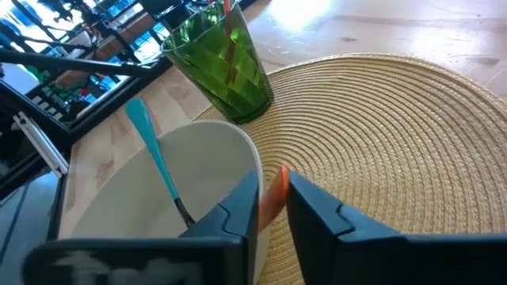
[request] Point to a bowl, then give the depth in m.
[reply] <170, 230>, 0.241 meters
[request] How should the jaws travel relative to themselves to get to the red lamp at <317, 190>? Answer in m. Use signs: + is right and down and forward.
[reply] No red lamp visible.
